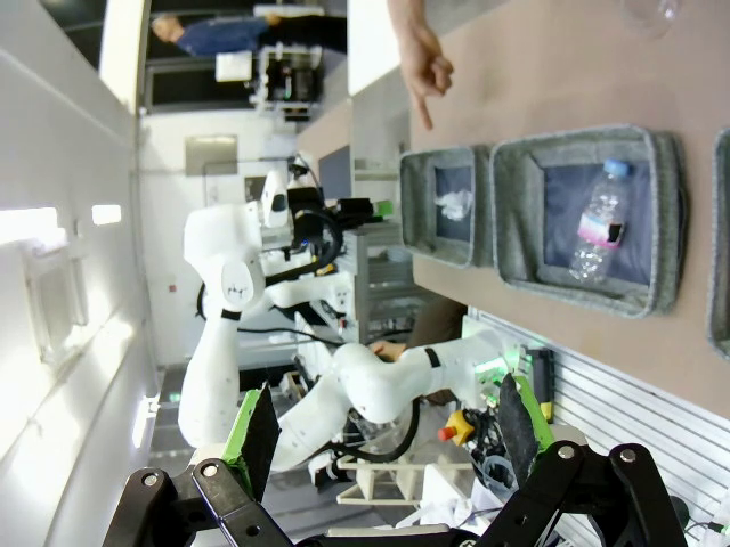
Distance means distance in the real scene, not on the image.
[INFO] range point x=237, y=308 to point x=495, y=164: 46.9 centimetres
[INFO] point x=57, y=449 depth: 197.5 centimetres
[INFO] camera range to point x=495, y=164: 60.0 centimetres
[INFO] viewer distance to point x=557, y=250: 60.0 centimetres
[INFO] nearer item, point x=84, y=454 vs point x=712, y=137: point x=712, y=137
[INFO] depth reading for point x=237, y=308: 66.8 centimetres
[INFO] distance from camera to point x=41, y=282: 220.3 centimetres
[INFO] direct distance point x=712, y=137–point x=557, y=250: 30.7 centimetres
